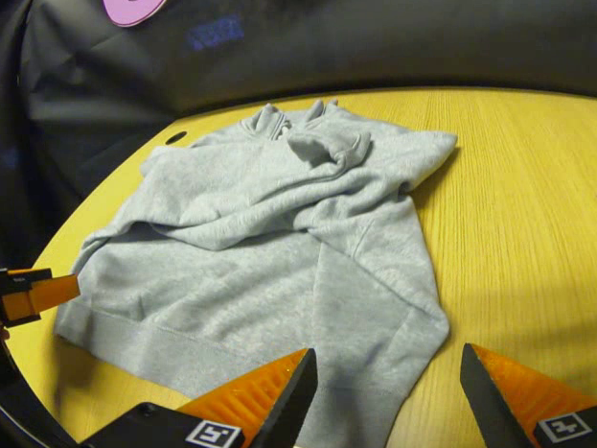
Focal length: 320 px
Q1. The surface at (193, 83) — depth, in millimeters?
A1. The surface at (193, 83) sits about 623 mm away.

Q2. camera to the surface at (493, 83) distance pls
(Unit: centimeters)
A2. That's 41.5 cm.

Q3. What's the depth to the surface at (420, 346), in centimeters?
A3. That's 16.0 cm.

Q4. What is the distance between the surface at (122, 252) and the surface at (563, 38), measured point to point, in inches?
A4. 29.6 in

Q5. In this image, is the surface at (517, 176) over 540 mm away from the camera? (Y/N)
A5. N

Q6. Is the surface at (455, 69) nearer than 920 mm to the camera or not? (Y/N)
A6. Y

